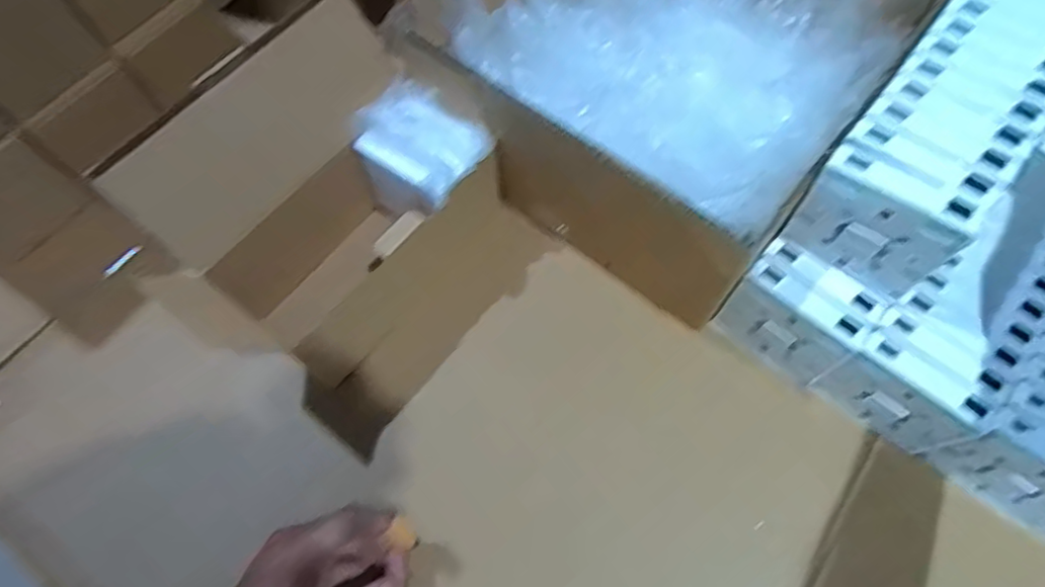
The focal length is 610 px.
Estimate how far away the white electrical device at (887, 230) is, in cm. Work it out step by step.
Edge pixels: (808, 194), (938, 266)
Real size ≈ 9.5 cm
Size in pixels = √((938 - 808)² + (266 - 194)²) = 149 px
Distance from the camera = focal length × real size / size in pixels = 610 × 9.5 / 149 = 38.9 cm
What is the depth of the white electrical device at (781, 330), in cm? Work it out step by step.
Edge pixels: (731, 297), (825, 371)
Real size ≈ 8.9 cm
Size in pixels = √((825 - 731)² + (371 - 297)²) = 120 px
Distance from the camera = focal length × real size / size in pixels = 610 × 8.9 / 120 = 45.2 cm
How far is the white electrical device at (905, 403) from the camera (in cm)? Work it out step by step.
Edge pixels: (809, 384), (979, 434)
Real size ≈ 12.4 cm
Size in pixels = √((979 - 809)² + (434 - 384)²) = 177 px
Distance from the camera = focal length × real size / size in pixels = 610 × 12.4 / 177 = 42.7 cm
